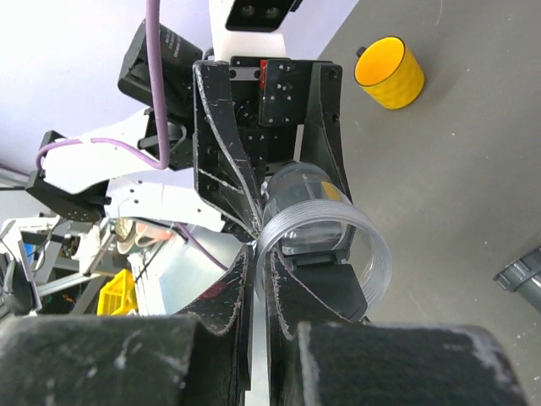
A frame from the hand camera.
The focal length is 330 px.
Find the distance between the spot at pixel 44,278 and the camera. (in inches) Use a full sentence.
The camera sees the spot at pixel 44,278 at a depth of 30.8 in.
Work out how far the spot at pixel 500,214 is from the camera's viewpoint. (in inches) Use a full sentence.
The spot at pixel 500,214 lies at roughly 16.4 in from the camera.
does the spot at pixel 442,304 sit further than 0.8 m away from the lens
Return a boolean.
False
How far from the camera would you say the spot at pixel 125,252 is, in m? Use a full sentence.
The spot at pixel 125,252 lies at roughly 1.054 m from the camera.
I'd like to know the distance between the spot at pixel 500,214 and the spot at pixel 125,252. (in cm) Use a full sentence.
The spot at pixel 125,252 lies at a distance from the spot at pixel 500,214 of about 99.8 cm.
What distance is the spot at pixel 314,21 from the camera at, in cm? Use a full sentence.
From the viewpoint of this photo, the spot at pixel 314,21 is 75.2 cm away.
